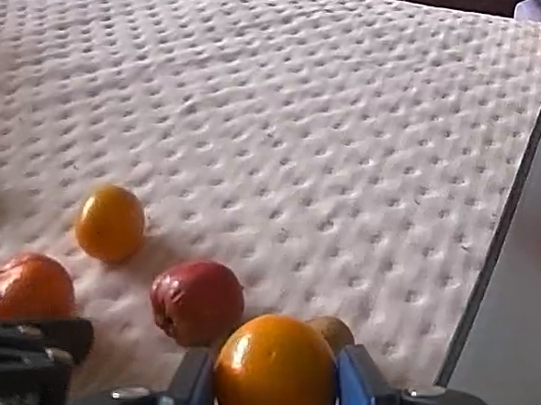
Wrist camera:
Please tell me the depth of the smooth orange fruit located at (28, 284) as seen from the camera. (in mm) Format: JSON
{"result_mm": 253}
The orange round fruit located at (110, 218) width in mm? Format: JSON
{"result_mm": 31}
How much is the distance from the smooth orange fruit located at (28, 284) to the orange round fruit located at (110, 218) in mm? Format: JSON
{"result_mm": 54}
